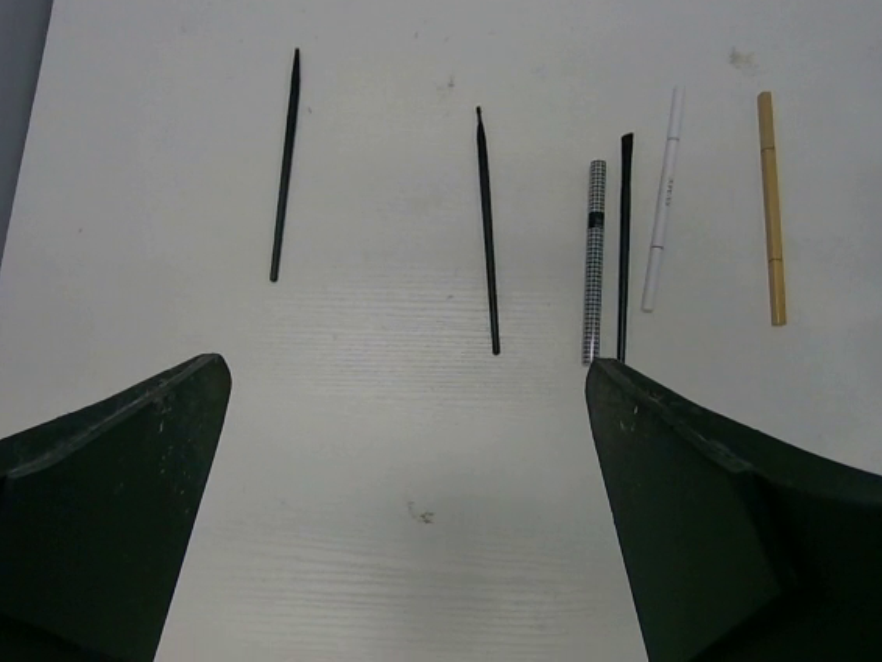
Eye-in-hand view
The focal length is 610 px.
Which way, and how far, should the hand shift sideways to be centered on the patterned silver stick in inches? Roughly is fine. Leave out the unit. Count right as positive.
=> 4
Please estimate the fingertips' distance from the white pencil @ [663, 206]. [inches] Roughly is fine. Leave out the unit.
=> 11
By how much should the gripper move forward to bring its tips level with the tan pencil @ [767, 128] in inches? Roughly is fine. Leave out the unit.
=> 10
